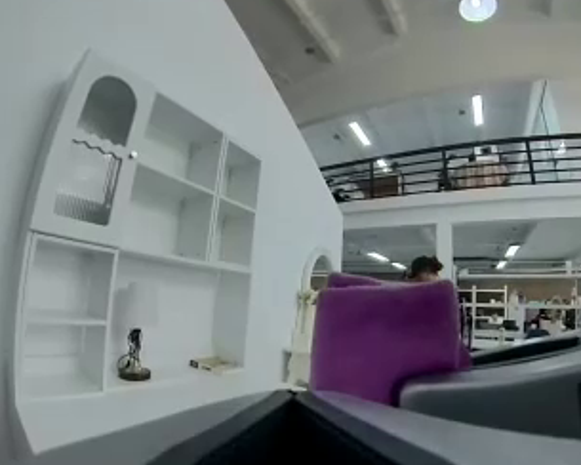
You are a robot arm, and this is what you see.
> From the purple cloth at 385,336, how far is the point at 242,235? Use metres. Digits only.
1.42
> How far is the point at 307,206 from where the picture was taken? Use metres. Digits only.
2.47
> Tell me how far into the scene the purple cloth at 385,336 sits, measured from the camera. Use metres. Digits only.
0.12
